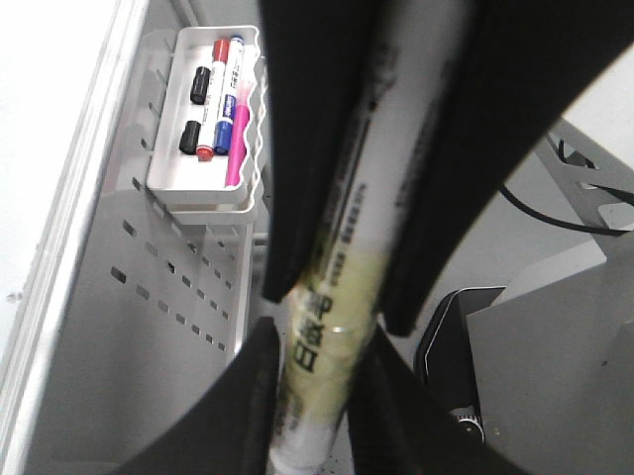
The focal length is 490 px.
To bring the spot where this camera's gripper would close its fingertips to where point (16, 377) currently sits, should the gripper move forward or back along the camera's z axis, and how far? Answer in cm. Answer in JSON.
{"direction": "forward", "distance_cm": 9.5}

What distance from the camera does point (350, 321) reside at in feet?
0.31

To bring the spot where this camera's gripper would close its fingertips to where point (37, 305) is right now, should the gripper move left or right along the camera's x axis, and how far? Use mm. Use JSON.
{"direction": "left", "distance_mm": 128}

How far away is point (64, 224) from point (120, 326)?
149 mm

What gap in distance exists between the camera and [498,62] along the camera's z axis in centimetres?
7.2

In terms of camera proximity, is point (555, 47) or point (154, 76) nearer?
point (555, 47)

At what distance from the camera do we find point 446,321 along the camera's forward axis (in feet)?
3.23

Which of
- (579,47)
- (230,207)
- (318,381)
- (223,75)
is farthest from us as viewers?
(223,75)

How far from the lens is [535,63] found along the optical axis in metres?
0.07

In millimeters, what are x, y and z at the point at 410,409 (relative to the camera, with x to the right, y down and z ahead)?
(15, 30, 77)

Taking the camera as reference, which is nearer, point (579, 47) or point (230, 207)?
point (579, 47)

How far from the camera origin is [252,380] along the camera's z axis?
0.276 ft

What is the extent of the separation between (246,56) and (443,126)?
18.50 inches

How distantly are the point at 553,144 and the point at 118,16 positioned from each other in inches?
14.55

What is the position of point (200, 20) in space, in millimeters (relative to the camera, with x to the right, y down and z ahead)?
(-131, -221, 549)

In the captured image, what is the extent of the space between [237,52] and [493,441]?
0.66 metres

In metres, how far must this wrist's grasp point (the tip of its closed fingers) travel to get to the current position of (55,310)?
0.17

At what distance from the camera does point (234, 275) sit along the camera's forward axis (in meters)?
0.68

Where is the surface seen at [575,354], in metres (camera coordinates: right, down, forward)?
(0.309, 0.164, 0.592)

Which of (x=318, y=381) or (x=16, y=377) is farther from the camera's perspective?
(x=16, y=377)

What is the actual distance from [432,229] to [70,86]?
26.1 cm

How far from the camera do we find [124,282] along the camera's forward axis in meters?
0.38

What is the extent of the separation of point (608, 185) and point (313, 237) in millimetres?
389

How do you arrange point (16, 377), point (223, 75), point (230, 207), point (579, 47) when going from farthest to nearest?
1. point (223, 75)
2. point (230, 207)
3. point (16, 377)
4. point (579, 47)

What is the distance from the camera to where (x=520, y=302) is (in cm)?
71.6

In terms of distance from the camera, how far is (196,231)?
550 millimetres

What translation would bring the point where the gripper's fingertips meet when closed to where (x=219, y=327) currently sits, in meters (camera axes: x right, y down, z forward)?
(-0.121, 0.102, 0.490)
